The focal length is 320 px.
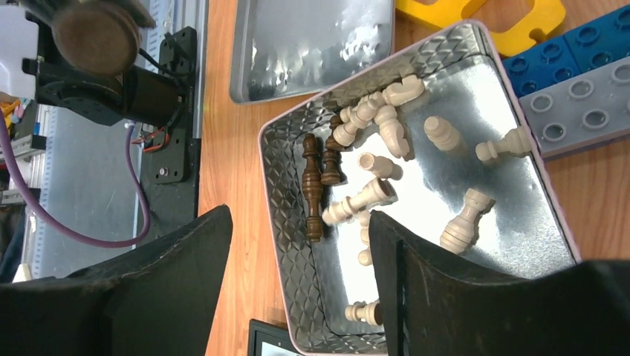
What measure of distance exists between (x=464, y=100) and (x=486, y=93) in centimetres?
1.3

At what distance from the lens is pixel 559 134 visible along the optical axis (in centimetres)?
15.6

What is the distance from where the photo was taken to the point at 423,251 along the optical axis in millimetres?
90

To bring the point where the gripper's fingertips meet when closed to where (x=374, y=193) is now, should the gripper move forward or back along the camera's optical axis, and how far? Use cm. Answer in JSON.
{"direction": "forward", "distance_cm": 7.8}

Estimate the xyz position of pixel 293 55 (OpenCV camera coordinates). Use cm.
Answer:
(-1.8, -11.6, 30.6)

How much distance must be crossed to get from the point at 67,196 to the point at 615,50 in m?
0.737

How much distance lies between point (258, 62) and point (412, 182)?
20.8 centimetres

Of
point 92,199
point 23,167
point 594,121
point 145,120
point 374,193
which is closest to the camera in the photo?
point 594,121

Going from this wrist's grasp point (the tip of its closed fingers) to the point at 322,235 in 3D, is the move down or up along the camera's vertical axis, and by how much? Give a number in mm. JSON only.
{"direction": "down", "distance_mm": 29}

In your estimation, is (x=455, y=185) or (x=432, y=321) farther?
(x=455, y=185)

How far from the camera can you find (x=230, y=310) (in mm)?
321

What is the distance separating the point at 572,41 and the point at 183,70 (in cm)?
38.3

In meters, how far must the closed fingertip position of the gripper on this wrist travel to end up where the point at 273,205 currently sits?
0.100

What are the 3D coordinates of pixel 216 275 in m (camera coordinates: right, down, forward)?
(-0.038, 0.039, 0.126)

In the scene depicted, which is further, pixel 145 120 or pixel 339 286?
pixel 145 120

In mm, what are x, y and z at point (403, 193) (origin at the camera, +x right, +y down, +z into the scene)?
(66, 12, 232)

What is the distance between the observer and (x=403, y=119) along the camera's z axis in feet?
0.776

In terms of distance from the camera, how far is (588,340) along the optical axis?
3.5 cm

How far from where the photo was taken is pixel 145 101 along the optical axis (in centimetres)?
35.4

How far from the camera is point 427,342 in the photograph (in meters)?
0.074

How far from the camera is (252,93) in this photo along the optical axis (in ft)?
1.095

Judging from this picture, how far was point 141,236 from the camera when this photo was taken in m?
0.406

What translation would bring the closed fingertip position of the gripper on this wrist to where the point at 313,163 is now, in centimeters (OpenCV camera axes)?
(0.7, -2.8, 11.4)

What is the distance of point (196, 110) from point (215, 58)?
0.215ft

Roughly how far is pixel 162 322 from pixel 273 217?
0.528 feet

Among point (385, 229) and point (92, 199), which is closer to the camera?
point (385, 229)

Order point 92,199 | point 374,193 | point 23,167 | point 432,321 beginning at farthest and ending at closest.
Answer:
point 23,167 > point 92,199 > point 374,193 > point 432,321
